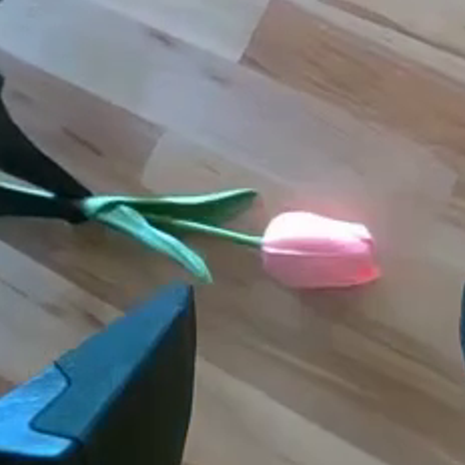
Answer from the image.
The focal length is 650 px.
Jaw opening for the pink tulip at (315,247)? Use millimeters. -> 31 mm.
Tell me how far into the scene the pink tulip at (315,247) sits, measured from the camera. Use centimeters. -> 28.2 cm.
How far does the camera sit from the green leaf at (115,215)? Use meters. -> 0.317 m.
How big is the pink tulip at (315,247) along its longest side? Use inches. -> 1.9 in.
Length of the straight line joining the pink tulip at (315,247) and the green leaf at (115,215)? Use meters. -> 0.103 m.
